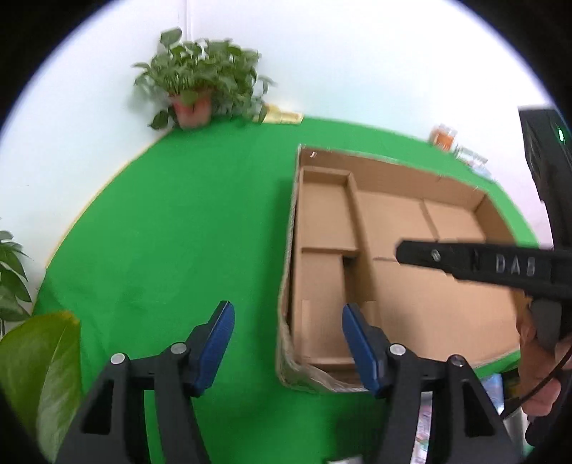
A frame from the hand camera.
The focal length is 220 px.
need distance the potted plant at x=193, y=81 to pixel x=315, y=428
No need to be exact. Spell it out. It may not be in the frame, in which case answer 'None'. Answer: seventy-six centimetres
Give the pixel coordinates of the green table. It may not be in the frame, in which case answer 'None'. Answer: x=178, y=232
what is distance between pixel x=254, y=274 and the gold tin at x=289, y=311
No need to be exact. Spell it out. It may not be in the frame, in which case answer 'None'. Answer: None
